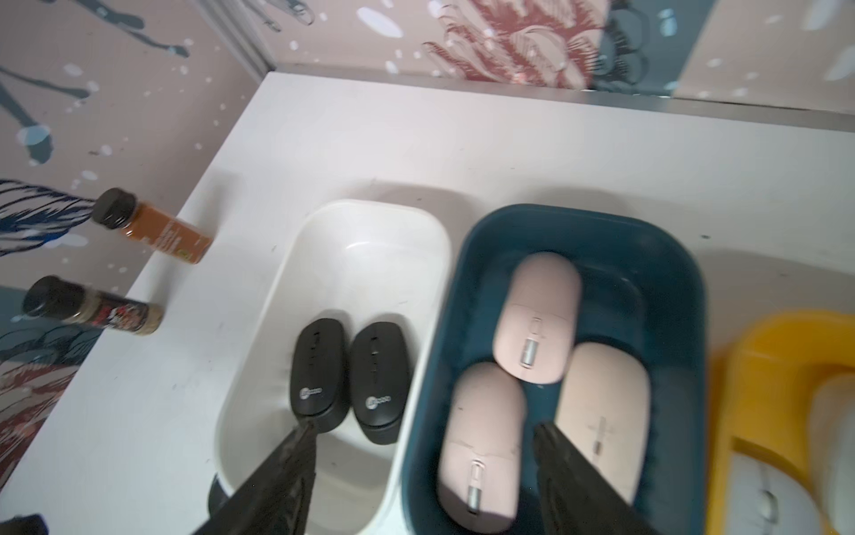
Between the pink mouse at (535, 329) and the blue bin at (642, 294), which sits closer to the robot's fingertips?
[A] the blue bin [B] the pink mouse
B
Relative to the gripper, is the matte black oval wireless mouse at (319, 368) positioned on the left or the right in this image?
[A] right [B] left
B
